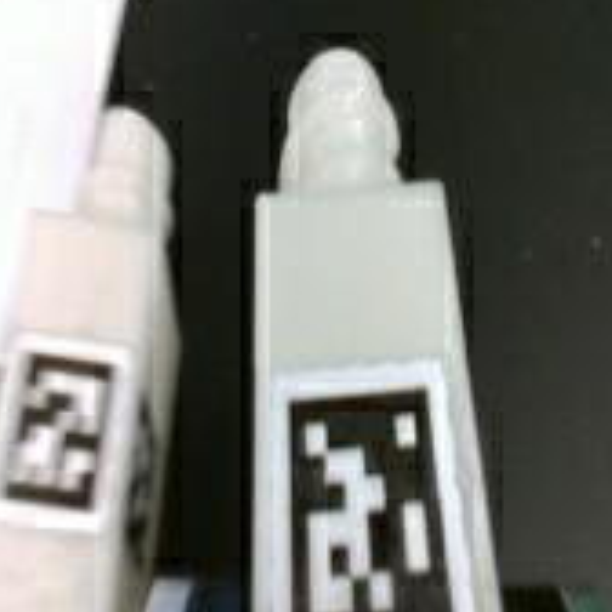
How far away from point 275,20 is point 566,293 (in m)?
0.111

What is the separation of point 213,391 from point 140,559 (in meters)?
0.035

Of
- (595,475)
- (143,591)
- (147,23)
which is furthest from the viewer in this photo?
(147,23)

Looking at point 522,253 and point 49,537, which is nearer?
point 49,537

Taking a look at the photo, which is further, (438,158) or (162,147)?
(438,158)

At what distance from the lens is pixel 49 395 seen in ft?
0.410

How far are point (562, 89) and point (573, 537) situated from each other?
96 millimetres

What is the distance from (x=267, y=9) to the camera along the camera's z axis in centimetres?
20.8

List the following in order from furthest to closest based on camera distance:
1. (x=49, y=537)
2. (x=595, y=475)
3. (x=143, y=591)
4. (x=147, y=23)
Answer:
(x=147, y=23) > (x=595, y=475) > (x=143, y=591) > (x=49, y=537)

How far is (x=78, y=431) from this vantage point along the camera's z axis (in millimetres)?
123

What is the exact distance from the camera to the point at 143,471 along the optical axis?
0.445 ft

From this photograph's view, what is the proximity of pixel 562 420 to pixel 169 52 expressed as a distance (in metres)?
0.142

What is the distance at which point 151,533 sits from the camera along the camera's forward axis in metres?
0.143

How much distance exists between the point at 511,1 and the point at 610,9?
0.127 feet

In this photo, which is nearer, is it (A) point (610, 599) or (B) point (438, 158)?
(A) point (610, 599)

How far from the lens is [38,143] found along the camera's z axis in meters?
0.184

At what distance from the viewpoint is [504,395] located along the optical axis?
0.537ft

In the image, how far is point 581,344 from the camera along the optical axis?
170 millimetres

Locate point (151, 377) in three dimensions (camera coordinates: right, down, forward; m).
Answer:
(-0.036, 0.009, 0.137)

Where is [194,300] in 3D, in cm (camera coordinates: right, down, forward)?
(-3.2, -0.1, 16.9)

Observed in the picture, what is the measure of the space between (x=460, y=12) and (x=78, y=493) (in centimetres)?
16.2

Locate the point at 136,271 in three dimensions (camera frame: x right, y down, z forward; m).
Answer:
(-0.039, -0.004, 0.135)

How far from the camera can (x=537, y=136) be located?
19.5cm
